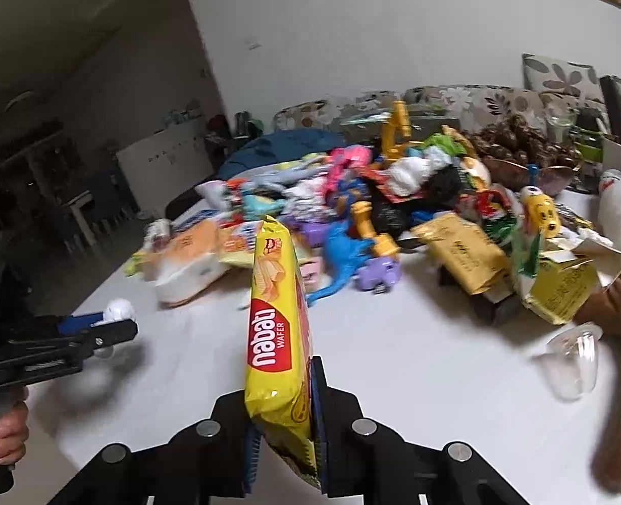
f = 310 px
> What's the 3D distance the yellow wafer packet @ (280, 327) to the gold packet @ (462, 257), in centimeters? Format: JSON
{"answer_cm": 18.5}
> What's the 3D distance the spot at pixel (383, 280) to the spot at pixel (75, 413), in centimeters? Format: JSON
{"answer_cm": 33.9}
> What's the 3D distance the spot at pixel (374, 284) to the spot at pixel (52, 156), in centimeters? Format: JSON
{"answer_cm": 569.9}
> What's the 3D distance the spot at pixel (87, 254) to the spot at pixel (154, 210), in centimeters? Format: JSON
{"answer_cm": 129.7}
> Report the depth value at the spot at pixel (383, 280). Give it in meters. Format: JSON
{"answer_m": 0.279}
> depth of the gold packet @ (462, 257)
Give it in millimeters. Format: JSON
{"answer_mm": 225}
